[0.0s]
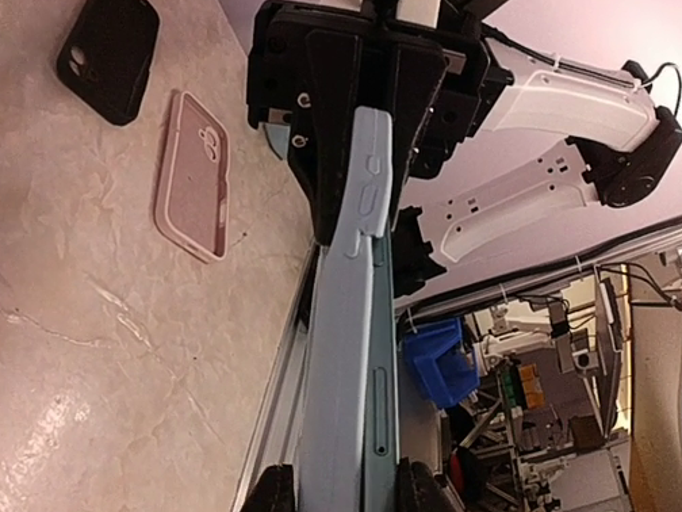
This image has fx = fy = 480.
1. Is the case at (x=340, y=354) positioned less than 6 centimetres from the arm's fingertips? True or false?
True.
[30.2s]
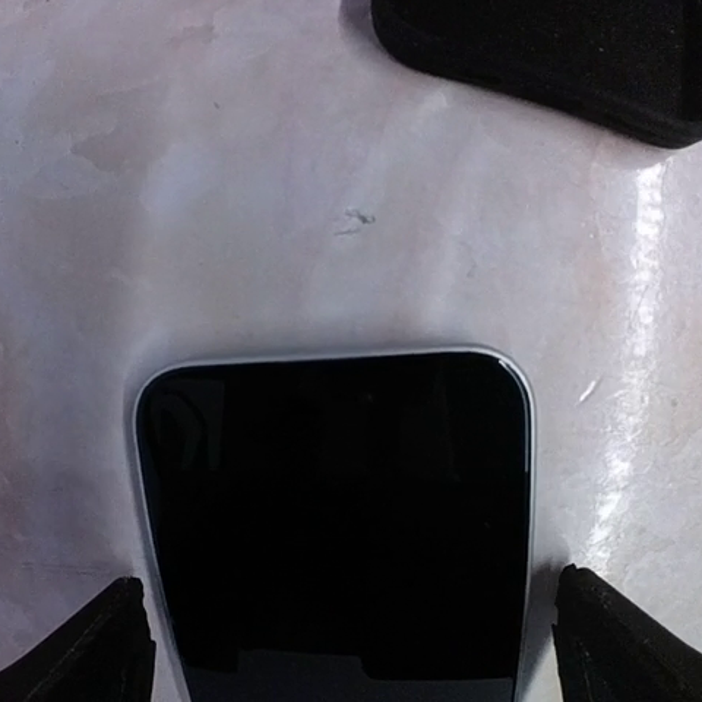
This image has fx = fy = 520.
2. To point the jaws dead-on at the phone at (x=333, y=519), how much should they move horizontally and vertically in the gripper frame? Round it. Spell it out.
Left zero centimetres, up two centimetres.
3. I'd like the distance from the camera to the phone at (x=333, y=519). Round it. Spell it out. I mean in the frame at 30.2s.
Nine centimetres.
